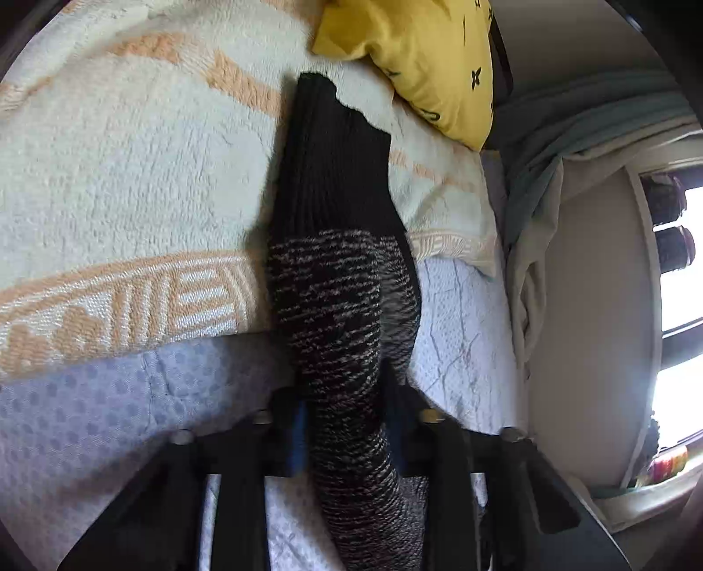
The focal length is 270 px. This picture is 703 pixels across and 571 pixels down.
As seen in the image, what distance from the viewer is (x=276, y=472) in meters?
0.061

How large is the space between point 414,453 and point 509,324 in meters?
0.590

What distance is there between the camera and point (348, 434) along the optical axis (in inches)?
3.64

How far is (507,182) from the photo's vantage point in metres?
0.511

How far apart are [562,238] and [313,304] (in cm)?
75.8

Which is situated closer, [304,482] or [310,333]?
[310,333]

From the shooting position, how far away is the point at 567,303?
56.4 centimetres

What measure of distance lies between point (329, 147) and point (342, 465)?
5.03 inches

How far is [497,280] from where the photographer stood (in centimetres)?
46.4

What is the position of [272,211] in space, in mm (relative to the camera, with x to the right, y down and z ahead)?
(-26, -31, 92)

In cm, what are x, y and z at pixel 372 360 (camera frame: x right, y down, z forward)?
(1.0, 2.2, 9.3)

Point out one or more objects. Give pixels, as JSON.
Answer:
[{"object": "cream towel", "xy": [110, 185]}, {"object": "yellow cushion", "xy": [422, 57]}]

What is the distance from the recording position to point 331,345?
0.087 meters

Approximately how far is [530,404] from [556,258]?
49.7 centimetres

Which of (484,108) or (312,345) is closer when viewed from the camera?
(312,345)

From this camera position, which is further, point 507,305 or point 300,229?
point 507,305

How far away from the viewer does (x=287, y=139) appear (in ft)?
0.303

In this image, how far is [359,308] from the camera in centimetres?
9.0
